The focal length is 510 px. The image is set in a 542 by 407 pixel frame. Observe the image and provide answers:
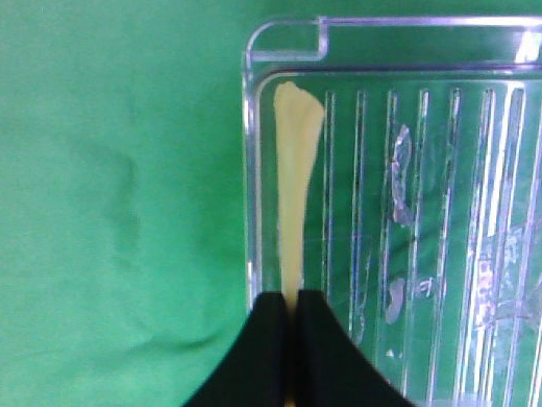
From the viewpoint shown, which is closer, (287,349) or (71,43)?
(287,349)

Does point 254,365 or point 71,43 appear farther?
point 71,43

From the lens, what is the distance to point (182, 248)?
0.196 m

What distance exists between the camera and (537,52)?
176mm

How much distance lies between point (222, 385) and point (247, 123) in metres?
0.116

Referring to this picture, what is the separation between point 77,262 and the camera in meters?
0.197

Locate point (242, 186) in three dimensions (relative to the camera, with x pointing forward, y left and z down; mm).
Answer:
(189, 11, -6)

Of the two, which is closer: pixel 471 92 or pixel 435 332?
pixel 471 92

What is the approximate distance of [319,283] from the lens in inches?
7.88

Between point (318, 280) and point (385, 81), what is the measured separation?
0.078 meters

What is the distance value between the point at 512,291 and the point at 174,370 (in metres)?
0.138

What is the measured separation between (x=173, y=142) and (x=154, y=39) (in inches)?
1.39

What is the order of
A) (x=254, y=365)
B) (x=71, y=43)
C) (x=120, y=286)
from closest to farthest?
(x=254, y=365), (x=71, y=43), (x=120, y=286)

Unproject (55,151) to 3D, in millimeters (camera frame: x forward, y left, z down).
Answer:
(185, 76, -18)

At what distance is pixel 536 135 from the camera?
18.5cm

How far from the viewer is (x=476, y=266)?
19.9 cm

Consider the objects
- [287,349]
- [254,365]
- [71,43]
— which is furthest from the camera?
[71,43]

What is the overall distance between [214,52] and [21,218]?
9.3cm

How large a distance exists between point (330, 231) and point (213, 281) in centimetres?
4.9

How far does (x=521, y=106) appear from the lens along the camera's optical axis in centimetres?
18.2

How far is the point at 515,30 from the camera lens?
174 millimetres

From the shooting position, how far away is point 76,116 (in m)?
0.181

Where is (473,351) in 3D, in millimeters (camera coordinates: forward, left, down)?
(210, -83, 60)
